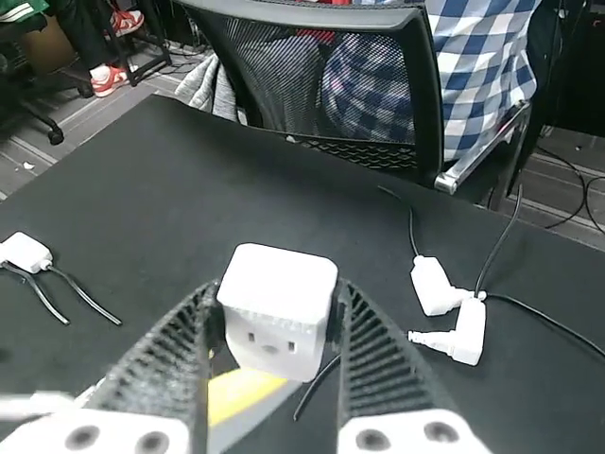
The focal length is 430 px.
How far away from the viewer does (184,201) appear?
52.6cm

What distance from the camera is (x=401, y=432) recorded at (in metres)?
0.077

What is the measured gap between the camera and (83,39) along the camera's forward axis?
5.867 ft

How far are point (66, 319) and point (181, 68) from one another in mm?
1747

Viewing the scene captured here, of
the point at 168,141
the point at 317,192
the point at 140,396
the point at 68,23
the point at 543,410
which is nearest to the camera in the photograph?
the point at 140,396

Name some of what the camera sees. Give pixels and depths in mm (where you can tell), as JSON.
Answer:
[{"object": "mesh office chair", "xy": [312, 57]}, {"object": "white cube outlet socket", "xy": [277, 311], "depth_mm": 113}]

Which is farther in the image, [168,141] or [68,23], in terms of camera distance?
[68,23]

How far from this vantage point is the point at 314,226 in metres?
0.472

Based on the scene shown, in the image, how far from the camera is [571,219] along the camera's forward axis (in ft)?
4.048

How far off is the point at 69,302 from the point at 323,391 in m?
0.289

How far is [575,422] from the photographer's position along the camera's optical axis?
326mm

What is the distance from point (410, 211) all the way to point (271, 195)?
0.529 feet

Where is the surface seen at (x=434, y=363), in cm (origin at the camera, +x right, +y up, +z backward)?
(11.7, -12.1, -36.8)

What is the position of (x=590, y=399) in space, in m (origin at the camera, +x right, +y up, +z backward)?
(0.229, -0.139, -0.334)

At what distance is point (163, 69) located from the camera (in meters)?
1.993

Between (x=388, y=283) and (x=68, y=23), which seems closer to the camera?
(x=388, y=283)

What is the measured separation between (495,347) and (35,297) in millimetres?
468

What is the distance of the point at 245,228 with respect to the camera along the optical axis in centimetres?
48.5
